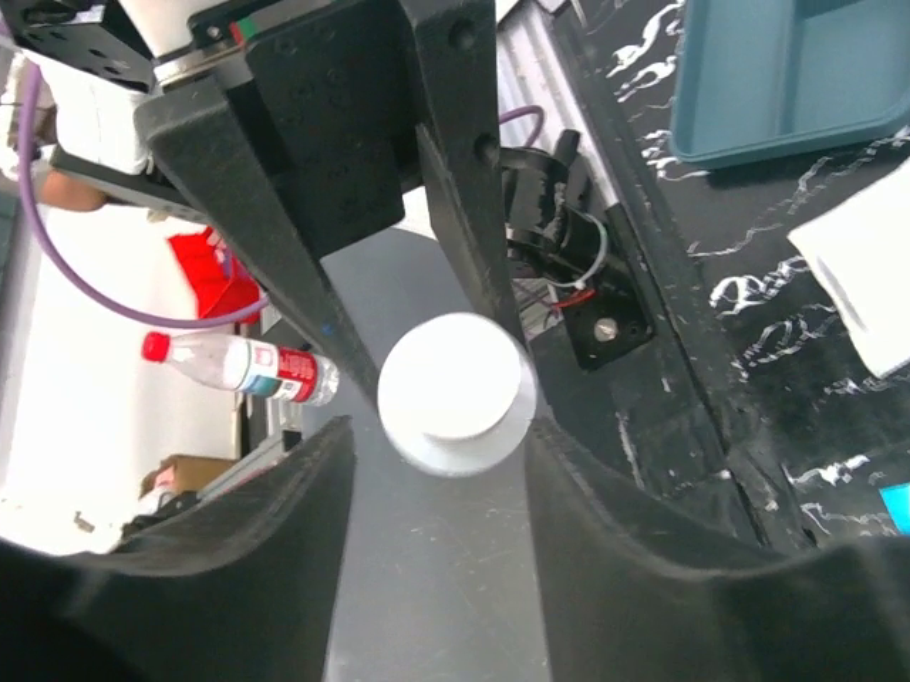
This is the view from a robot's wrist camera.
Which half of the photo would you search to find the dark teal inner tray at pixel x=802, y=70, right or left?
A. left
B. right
B.

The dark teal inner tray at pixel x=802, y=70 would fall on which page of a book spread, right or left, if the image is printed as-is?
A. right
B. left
A.

